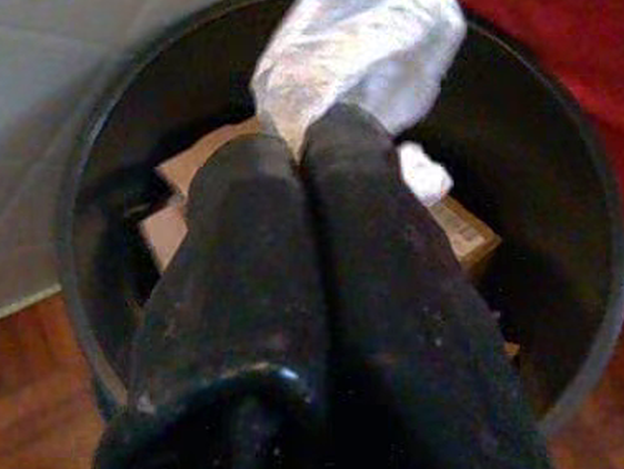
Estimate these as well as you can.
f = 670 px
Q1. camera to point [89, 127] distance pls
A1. The depth is 339 millimetres.

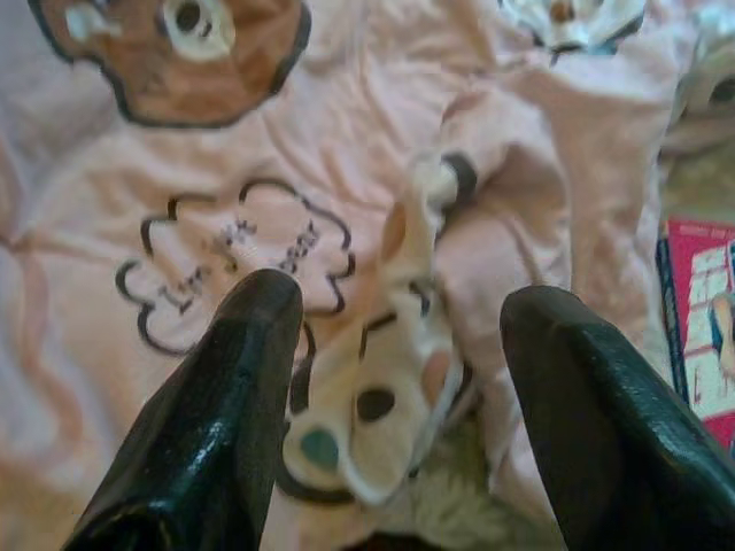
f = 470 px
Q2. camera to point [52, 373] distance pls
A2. The depth is 213 millimetres.

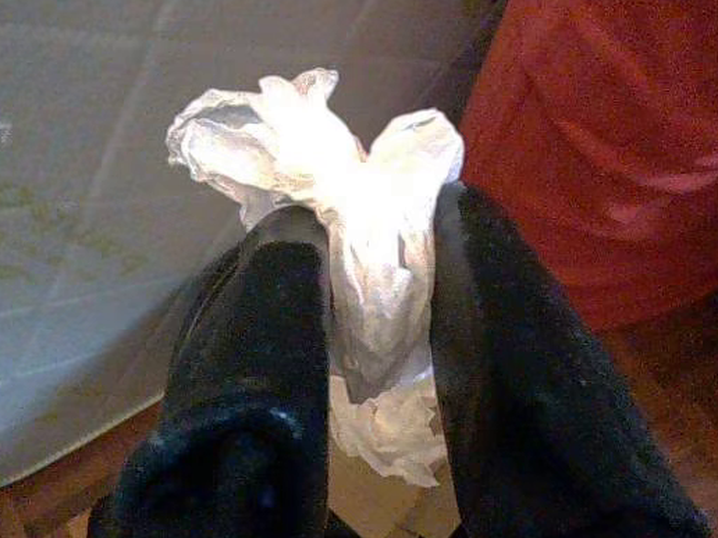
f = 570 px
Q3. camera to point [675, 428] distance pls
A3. The depth is 642 millimetres.

